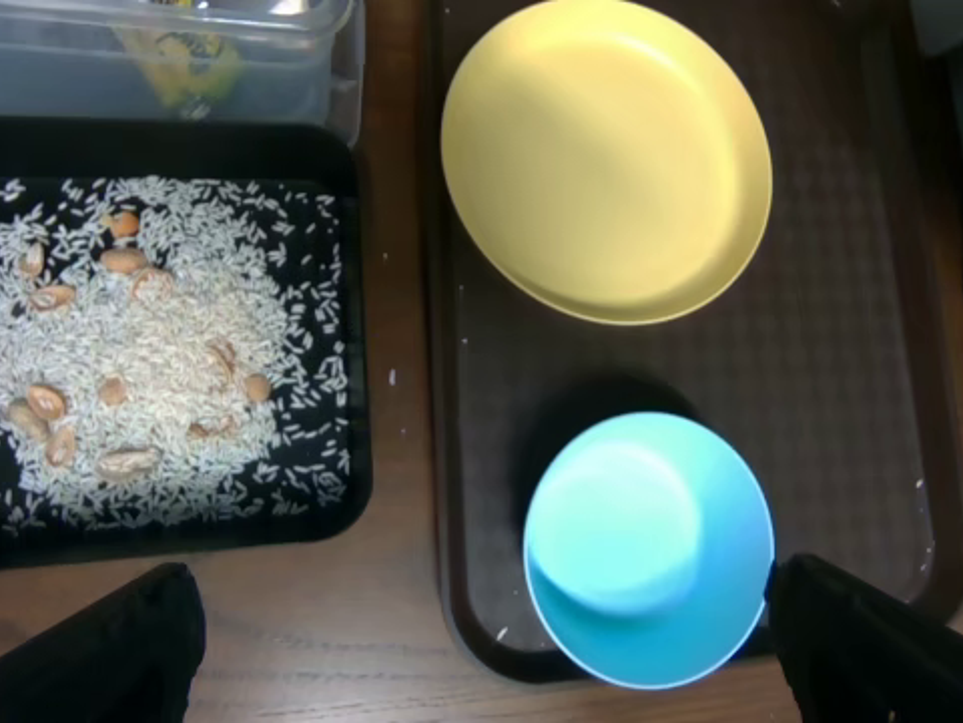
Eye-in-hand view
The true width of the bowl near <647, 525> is 0.115 m.
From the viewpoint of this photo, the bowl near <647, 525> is 0.327 m away.
